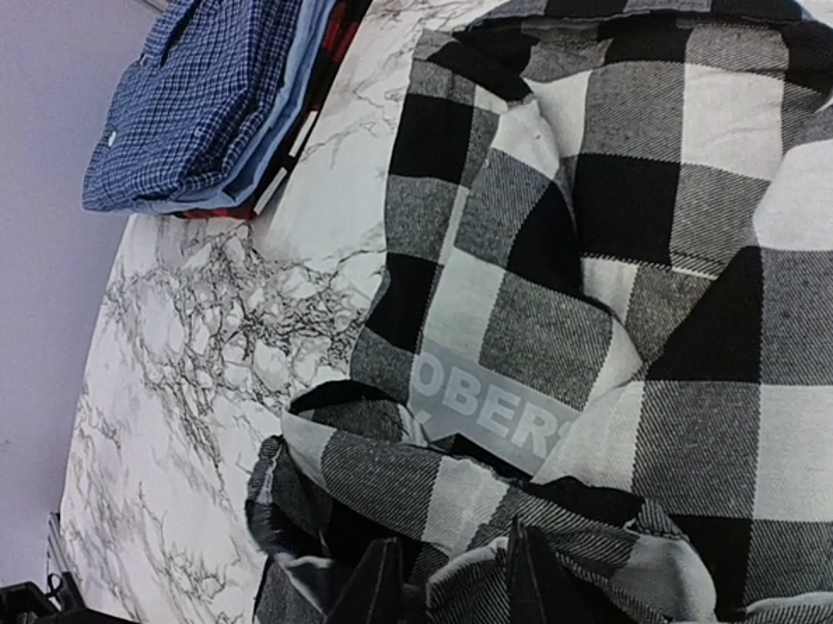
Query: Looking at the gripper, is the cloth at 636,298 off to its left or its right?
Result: right
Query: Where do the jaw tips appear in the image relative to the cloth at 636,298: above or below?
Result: below
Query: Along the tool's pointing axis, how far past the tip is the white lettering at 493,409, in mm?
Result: 69 millimetres
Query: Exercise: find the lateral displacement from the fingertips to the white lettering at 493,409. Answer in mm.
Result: right 19 millimetres
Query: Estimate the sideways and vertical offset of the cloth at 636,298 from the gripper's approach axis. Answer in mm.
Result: right 68 millimetres and up 24 millimetres
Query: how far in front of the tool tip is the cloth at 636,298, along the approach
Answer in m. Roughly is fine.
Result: 0.08 metres
